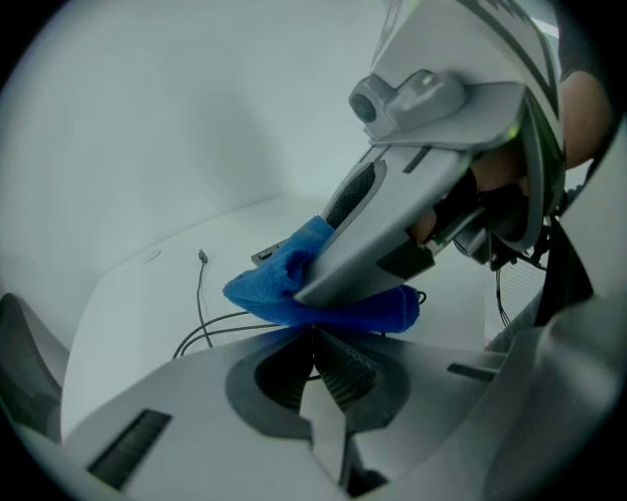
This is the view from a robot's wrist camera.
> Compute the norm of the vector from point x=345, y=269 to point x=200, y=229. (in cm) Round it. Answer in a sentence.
The direct distance between point x=345, y=269 and point x=200, y=229 works out to 43 centimeters.
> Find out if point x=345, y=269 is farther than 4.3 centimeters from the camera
Yes
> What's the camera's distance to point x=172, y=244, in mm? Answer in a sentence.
Point x=172, y=244 sits 302 millimeters from the camera.
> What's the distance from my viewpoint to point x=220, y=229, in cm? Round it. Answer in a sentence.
The range from the camera to point x=220, y=229 is 34 centimeters.
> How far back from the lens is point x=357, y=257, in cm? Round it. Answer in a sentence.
Point x=357, y=257 appears at a camera distance of 7 centimeters.
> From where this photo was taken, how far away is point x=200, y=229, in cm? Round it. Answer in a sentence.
Point x=200, y=229 lies at roughly 35 centimeters from the camera.
